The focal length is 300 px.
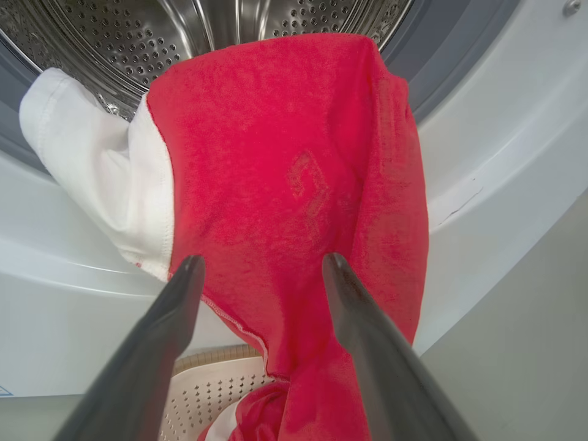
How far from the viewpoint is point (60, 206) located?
20.5 centimetres

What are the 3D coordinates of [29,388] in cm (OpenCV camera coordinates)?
(-31.3, 20.0, 30.0)

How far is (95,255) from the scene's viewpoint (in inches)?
9.25

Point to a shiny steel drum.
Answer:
[127, 37]

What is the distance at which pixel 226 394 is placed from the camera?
28.6 centimetres

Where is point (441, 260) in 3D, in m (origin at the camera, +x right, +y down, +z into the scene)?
(0.122, 0.033, 0.255)

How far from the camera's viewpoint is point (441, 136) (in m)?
0.208

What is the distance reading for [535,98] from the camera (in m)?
0.186

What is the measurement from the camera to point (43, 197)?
0.200 metres

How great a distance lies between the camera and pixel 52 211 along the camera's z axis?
0.680 ft

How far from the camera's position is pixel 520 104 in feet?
0.621
